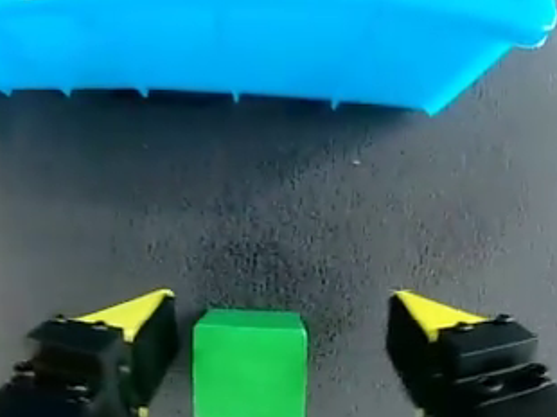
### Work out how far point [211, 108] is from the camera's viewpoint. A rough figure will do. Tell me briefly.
Point [211, 108] sits 13 cm from the camera.

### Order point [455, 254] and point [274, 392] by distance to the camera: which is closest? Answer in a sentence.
Point [455, 254] and point [274, 392] differ in depth, and the closer of them is point [274, 392].

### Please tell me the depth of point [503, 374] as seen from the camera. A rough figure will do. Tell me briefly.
Point [503, 374] sits 7 cm from the camera.

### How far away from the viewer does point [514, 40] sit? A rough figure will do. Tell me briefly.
The camera depth at point [514, 40] is 7 cm.

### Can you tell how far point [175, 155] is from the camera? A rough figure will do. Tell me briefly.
Point [175, 155] is at a depth of 13 cm.

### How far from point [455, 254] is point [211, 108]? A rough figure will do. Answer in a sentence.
Measured in 3D, the distance from point [211, 108] to point [455, 254] is 10 cm.

